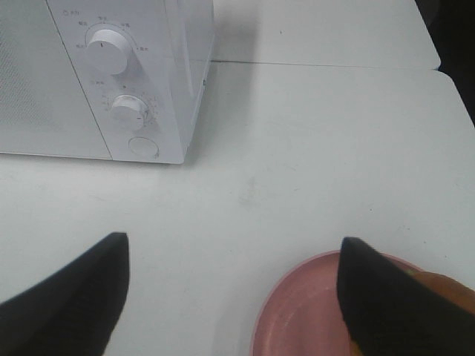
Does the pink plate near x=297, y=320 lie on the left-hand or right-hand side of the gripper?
right
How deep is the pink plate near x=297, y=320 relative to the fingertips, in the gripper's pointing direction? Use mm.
171
